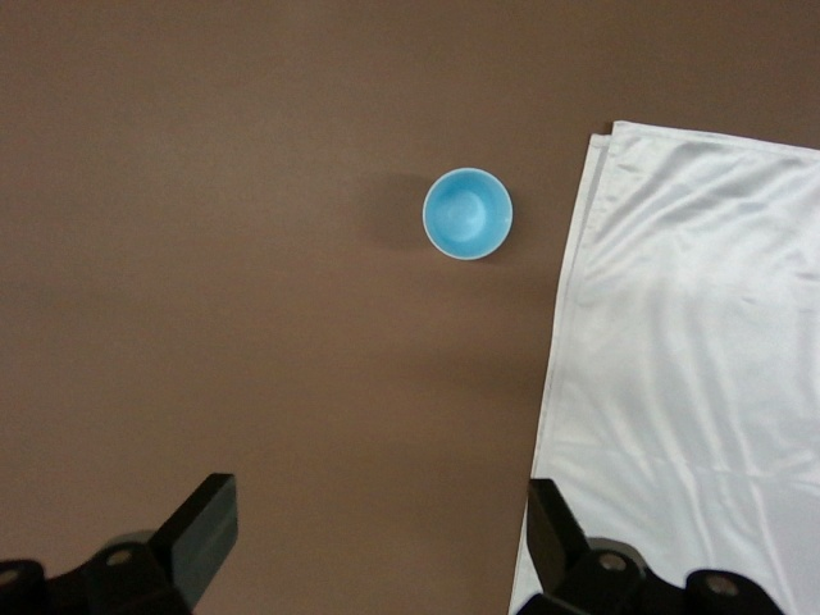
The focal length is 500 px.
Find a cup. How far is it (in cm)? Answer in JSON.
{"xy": [467, 214], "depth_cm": 49.7}
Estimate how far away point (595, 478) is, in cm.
55.1
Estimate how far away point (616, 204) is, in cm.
49.9
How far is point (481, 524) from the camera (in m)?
0.564
